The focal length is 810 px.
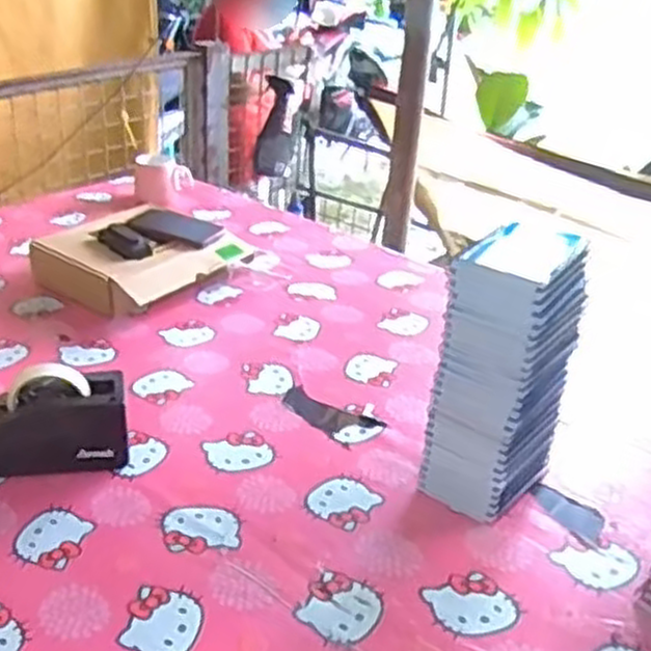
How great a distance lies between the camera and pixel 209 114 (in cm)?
200.1

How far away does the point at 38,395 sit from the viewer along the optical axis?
874mm

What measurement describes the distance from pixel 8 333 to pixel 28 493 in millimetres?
400

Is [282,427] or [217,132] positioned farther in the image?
[217,132]

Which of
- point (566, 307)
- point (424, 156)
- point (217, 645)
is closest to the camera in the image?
point (217, 645)

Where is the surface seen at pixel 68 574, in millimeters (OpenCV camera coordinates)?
(-252, 245, 759)

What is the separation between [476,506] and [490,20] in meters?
2.151

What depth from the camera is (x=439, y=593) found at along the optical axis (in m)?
0.785

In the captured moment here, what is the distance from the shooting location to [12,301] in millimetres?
1268

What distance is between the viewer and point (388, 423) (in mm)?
1041

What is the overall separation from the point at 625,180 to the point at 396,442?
1.159 metres

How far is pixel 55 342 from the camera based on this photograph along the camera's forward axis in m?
1.174

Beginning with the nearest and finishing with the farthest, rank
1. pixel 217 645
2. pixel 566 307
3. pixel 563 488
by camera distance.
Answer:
pixel 217 645, pixel 566 307, pixel 563 488

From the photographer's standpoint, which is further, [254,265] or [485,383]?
[254,265]

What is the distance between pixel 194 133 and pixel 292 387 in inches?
43.91

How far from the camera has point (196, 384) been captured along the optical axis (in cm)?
110.2

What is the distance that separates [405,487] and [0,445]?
0.459m

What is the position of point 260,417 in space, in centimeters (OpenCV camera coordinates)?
(-8.5, 11.9, 103.1)

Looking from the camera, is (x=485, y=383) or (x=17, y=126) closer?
(x=485, y=383)

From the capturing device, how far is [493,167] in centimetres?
202.9

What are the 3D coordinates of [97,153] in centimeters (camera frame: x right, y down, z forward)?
(-52.0, -39.0, 181.9)

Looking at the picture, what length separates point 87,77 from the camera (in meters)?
1.783

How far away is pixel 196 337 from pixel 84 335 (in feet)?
0.559
